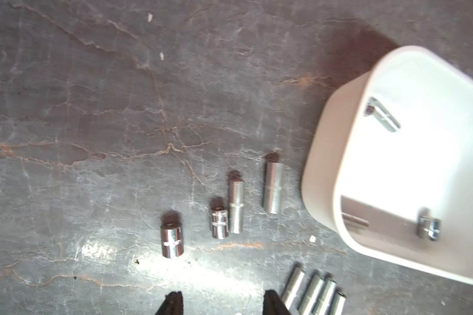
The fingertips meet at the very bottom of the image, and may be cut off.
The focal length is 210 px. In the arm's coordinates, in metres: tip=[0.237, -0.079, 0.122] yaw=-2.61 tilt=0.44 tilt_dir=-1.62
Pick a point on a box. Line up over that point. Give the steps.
Box: pixel (319, 180)
Where the gripper would land: (192, 226)
Gap right in the image ~ 0.107 m
Gap up in the image ~ 0.044 m
Image right, in the arm's axes = (cos(yaw), sin(yaw)) = (cos(-2.61), sin(-2.61)) = (-0.862, -0.507)
Image up, in the arm's axes = (-sin(yaw), cos(yaw)) = (0.507, -0.862)
Move = gap right * image right + gap up * image up = 0.107 * (-0.862, -0.507) + 0.044 * (0.507, -0.862) = (-0.070, -0.092) m
Goal = tip + move = (0.237, -0.079) + (-0.070, -0.092) = (0.167, -0.171) m
Distance to move = sqrt((-0.070)**2 + (-0.092)**2) = 0.116 m
Lined up already (within 0.02 m)? 0.116 >= 0.02, so no
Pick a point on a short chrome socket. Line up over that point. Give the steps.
Short chrome socket: pixel (428, 228)
Where the gripper would land: (192, 226)
Gap right in the image ~ 0.299 m
Gap up in the image ~ -0.022 m
Image right, in the arm's axes = (cos(yaw), sin(yaw)) = (cos(-2.61), sin(-2.61)) = (-0.862, -0.507)
Image up, in the arm's axes = (-sin(yaw), cos(yaw)) = (0.507, -0.862)
Move = gap right * image right + gap up * image up = 0.299 * (-0.862, -0.507) + (-0.022) * (0.507, -0.862) = (-0.269, -0.133) m
Goal = tip + move = (0.237, -0.079) + (-0.269, -0.133) = (-0.032, -0.212) m
Distance to move = sqrt((-0.269)**2 + (-0.133)**2) = 0.300 m
Lined up already (within 0.02 m)? 0.300 >= 0.02, so no
